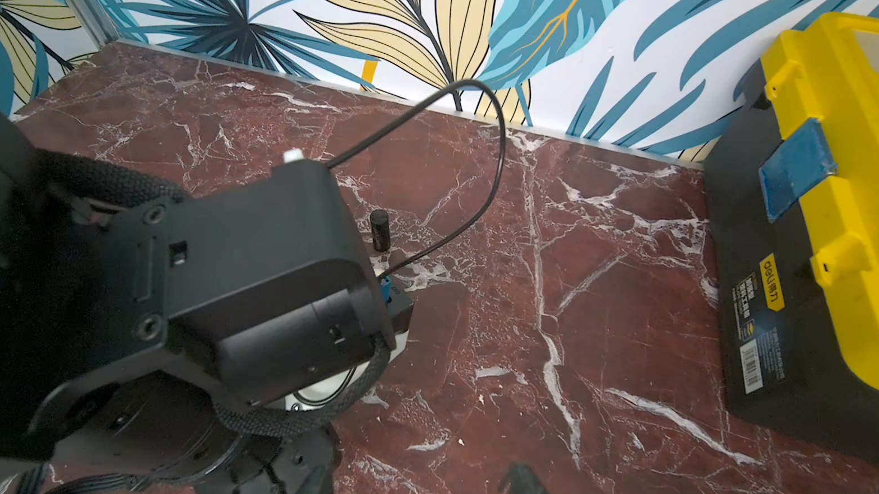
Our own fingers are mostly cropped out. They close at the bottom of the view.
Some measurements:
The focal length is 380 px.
Query: Determine the left-right offset of the yellow toolbox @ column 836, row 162 from the fingertips. Roughly is fine.
Result: 317 mm right
Query: Is the marble positioned less than 500 mm from the arm's fingertips? Answer yes or no.
Result: yes
Query: How far does the dark cylinder @ column 380, row 220 lie from the point of view of this shot? Roughly is fine.
Result: 400 mm
Query: Along the line the hand is pointing, how far ahead of the fingertips does the yellow toolbox lie? Roughly is fine.
Result: 231 mm
